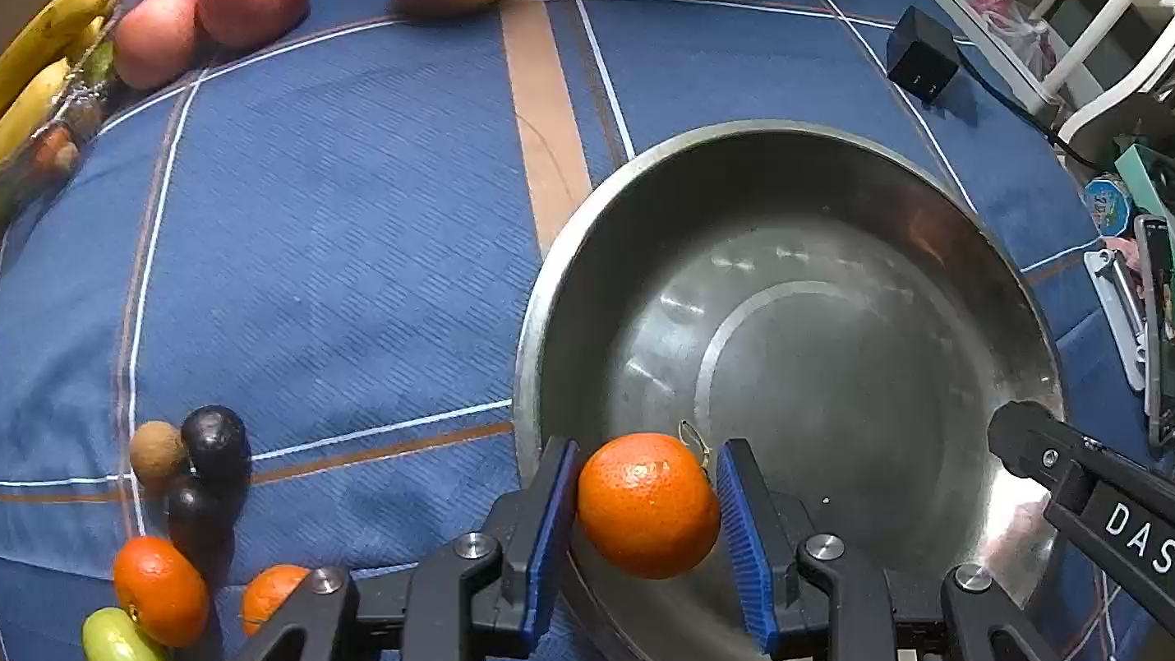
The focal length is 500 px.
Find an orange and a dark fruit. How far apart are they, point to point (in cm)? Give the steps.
Orange: pixel (649, 508), depth ≈ 9.8 cm
Dark fruit: pixel (215, 441), depth ≈ 11.8 cm
Difference in the image plane ≈ 14.2 cm
Depth difference = 11.8 − 9.8 = 2.0 cm
Straight-line distance = √(difference in the image plane² + depth difference²) = √(14.2² + 2.0²) = 14.3 cm
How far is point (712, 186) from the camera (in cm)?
19.0
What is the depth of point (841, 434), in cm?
17.9
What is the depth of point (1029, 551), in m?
0.147
